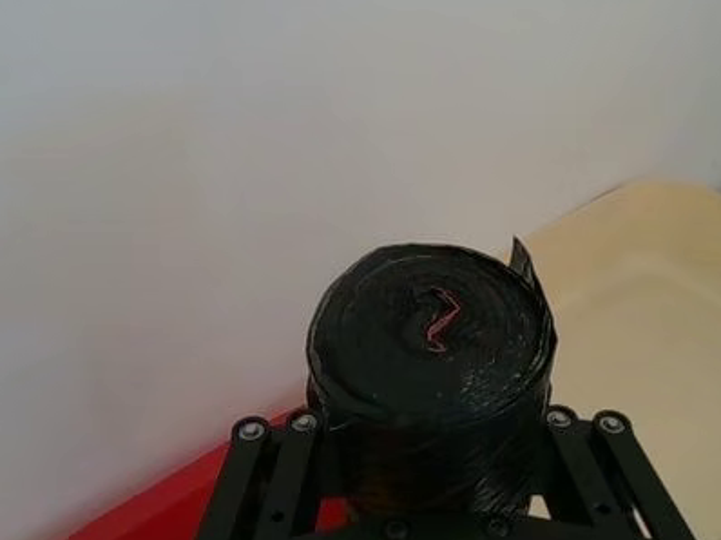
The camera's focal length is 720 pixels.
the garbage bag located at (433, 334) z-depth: 0.15 m
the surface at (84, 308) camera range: 0.30 m
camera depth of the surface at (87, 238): 0.28 m
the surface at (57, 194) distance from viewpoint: 0.27 m
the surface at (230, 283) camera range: 0.34 m
